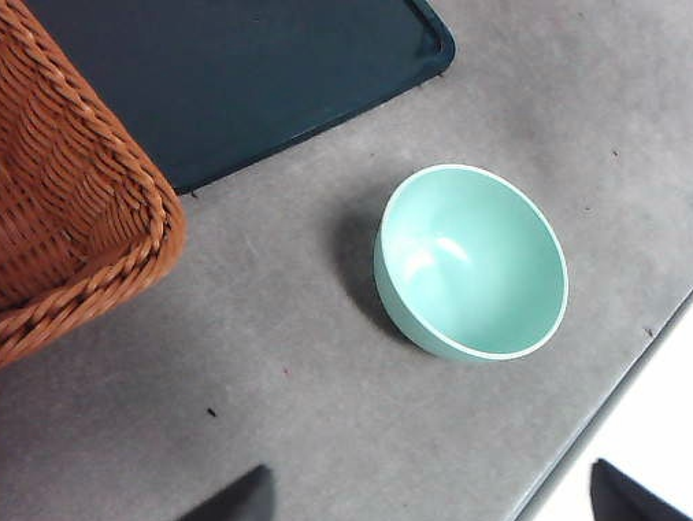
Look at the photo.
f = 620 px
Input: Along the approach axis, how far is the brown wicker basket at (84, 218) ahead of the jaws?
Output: 185 millimeters.
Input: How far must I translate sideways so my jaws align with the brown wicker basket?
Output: Left 163 millimeters.
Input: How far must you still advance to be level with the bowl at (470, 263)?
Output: 290 millimeters.
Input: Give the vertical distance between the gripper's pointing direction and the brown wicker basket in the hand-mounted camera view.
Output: Up 18 millimeters.
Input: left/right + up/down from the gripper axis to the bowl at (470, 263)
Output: Right 23 millimeters, down 31 millimeters.
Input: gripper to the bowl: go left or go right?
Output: Right.
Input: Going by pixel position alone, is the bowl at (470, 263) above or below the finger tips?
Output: Above.
